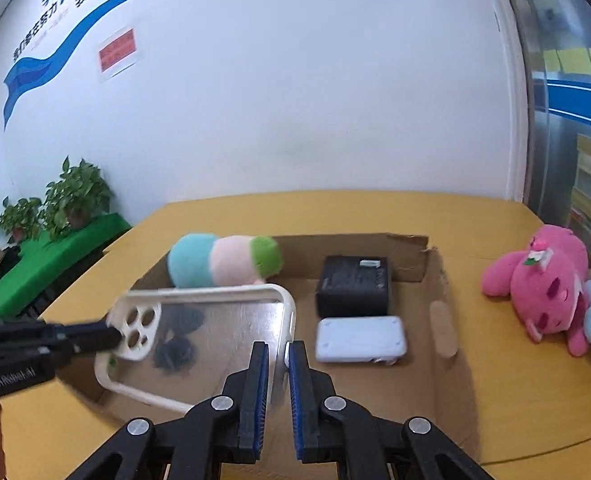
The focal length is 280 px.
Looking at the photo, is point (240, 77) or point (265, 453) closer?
point (265, 453)

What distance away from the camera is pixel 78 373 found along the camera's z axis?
0.805ft

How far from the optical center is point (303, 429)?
0.064 meters

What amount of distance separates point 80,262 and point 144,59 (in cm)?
93.2

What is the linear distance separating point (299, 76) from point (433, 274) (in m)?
0.689

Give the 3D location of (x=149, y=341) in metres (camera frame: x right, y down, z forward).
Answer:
(-0.096, 0.065, 0.156)

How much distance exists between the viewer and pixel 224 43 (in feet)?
2.361

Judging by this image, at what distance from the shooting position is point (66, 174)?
98.3 cm

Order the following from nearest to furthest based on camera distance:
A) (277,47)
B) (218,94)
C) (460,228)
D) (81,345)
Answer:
(81,345) → (460,228) → (277,47) → (218,94)

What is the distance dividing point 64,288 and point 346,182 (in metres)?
1.279

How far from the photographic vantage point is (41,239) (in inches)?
45.12

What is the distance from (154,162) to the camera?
0.995 meters

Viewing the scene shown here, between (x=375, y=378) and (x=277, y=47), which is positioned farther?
(x=277, y=47)

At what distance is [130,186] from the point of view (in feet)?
3.553

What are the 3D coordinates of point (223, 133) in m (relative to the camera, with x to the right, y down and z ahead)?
(-0.241, -0.372, 0.885)

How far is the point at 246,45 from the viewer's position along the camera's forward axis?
0.715 metres

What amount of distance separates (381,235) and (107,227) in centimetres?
123.4

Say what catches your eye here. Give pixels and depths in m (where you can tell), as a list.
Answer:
- bench [502,414]
- cardboard box [453,370]: 0.214 m
